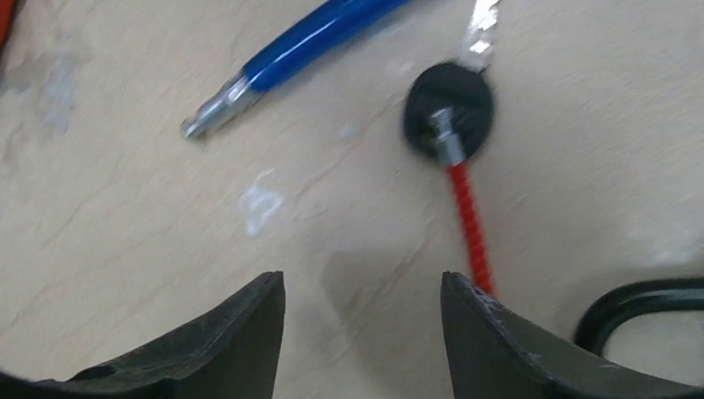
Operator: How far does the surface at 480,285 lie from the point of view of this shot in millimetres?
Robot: 146 millimetres
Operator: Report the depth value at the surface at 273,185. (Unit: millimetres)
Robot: 176 millimetres
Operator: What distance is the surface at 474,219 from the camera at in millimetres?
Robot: 147 millimetres
